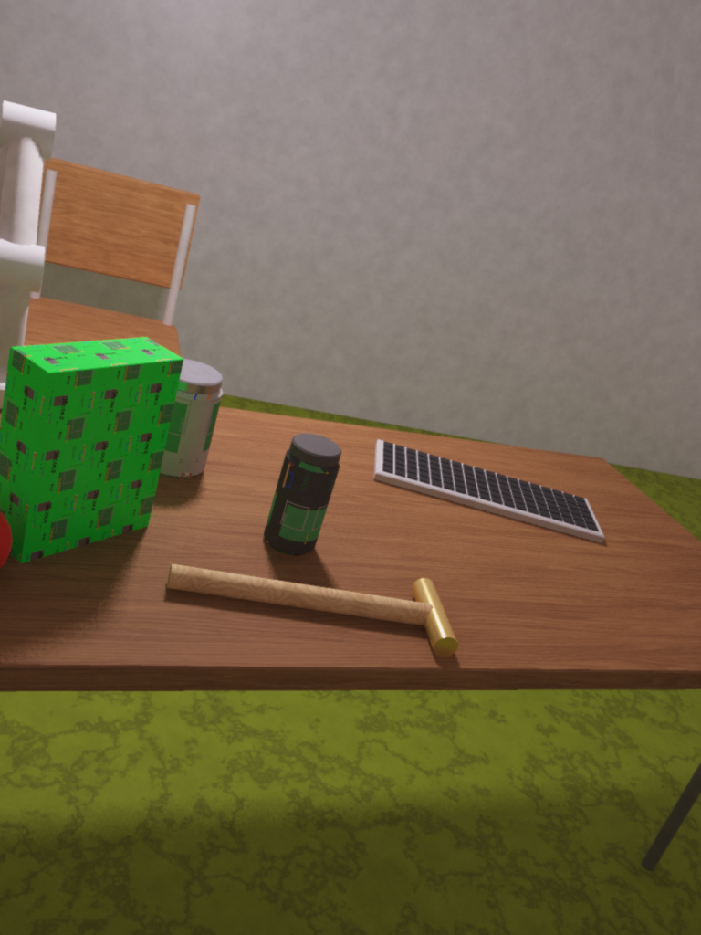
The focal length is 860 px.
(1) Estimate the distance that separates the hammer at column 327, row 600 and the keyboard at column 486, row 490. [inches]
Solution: Approximately 18.5 inches.
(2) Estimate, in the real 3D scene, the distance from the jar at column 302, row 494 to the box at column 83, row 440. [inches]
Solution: Around 9.9 inches.
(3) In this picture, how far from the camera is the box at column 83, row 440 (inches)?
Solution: 33.2 inches or so.
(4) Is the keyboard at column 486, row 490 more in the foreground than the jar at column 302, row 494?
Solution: nope
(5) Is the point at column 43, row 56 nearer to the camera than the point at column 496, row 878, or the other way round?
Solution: That's the point at column 496, row 878.
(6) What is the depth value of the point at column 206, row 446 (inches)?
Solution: It's about 43.6 inches away.
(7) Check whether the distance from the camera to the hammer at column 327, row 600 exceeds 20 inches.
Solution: yep
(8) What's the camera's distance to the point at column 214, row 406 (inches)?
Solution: Its depth is about 42.5 inches.
